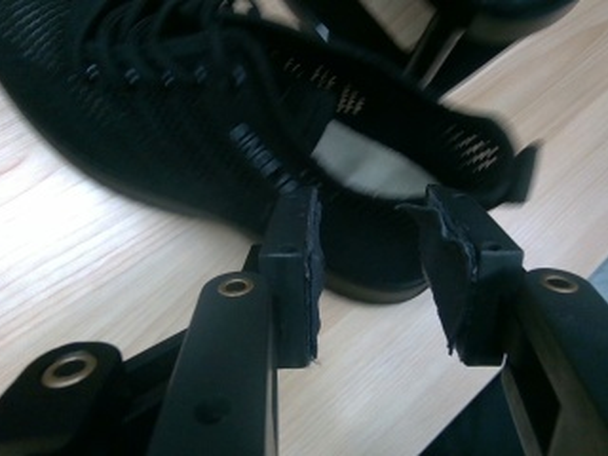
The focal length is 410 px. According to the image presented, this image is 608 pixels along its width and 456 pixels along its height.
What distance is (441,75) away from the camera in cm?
26.3

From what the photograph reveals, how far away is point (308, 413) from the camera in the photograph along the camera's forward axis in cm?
22.0

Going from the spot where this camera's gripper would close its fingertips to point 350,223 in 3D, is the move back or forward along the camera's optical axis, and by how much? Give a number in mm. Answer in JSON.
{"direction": "forward", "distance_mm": 95}

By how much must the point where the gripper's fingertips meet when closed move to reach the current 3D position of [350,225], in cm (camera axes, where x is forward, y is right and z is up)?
(9.5, 0.8, -0.3)

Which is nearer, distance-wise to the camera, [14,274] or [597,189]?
[14,274]

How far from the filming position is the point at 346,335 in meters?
0.231

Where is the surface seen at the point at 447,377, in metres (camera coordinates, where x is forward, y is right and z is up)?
(0.230, 0.083, -0.086)

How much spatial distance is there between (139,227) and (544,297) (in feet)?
0.692

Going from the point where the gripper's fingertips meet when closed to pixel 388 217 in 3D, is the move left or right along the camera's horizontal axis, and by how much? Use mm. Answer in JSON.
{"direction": "right", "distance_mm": 27}

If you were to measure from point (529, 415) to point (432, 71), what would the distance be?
0.182 m

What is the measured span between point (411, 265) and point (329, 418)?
94 millimetres

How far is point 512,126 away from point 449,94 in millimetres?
48

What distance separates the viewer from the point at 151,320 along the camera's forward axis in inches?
8.83

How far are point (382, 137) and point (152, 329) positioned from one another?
15.7 cm

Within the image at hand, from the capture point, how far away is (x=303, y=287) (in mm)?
83

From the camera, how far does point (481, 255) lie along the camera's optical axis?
3.03 inches

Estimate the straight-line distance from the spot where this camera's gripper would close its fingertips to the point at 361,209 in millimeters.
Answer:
94

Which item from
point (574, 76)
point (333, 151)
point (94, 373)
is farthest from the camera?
point (574, 76)

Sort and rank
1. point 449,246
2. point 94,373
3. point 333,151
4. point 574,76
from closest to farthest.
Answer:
1. point 94,373
2. point 449,246
3. point 333,151
4. point 574,76

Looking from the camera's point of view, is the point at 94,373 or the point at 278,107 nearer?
the point at 94,373

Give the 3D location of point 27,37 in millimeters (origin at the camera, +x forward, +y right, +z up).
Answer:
(210, -132, 92)

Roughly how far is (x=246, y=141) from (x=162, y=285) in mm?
92

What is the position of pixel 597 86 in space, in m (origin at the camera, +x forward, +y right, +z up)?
(0.281, 0.215, 0.104)

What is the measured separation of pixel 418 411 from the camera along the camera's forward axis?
0.225m

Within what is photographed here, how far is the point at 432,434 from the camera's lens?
0.223m

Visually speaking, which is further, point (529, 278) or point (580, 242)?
point (580, 242)

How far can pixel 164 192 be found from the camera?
0.214 metres
